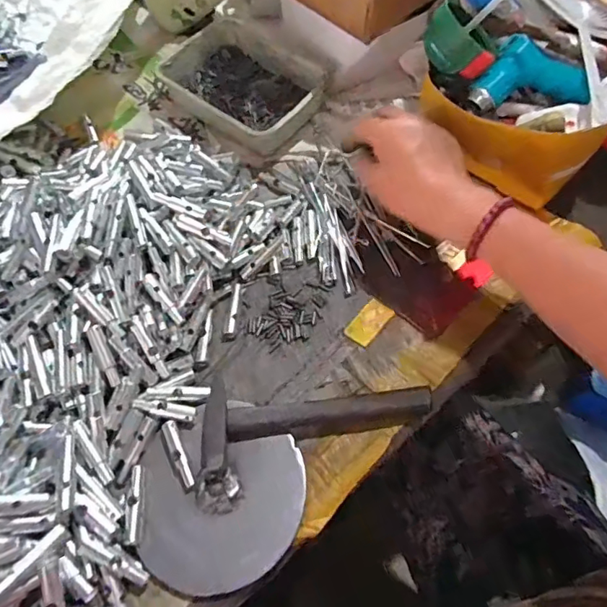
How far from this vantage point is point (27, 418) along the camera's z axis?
42.4cm

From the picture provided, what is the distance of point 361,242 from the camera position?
0.497 m

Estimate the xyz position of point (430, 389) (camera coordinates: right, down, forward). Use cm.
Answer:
(10.1, 6.6, 42.1)

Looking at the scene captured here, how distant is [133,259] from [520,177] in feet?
1.166

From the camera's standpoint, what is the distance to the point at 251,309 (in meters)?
0.476

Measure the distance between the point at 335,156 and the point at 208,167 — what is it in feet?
0.459

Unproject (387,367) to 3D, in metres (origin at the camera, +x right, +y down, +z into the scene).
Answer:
(0.071, 0.051, 0.441)

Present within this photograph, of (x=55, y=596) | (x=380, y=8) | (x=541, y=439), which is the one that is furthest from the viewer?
(x=541, y=439)

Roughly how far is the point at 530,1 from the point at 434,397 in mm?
394

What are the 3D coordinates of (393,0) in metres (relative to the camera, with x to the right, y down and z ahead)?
(0.087, -0.291, 0.472)

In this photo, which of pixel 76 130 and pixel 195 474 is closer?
pixel 195 474

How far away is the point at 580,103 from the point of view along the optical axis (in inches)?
18.10

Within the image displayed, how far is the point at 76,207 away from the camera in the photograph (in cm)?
46.2

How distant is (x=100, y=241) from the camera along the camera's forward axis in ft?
1.496

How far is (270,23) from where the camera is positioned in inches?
25.72

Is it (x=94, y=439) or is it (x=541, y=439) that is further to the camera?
(x=541, y=439)

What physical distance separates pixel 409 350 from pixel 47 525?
295mm

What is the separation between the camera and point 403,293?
0.475 metres

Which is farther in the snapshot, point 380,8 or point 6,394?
point 380,8

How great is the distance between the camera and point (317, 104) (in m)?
0.577

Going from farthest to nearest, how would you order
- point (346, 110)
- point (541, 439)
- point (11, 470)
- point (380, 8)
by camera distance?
point (541, 439)
point (346, 110)
point (380, 8)
point (11, 470)

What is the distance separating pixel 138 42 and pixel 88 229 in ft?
1.144

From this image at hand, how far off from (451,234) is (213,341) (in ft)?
0.727
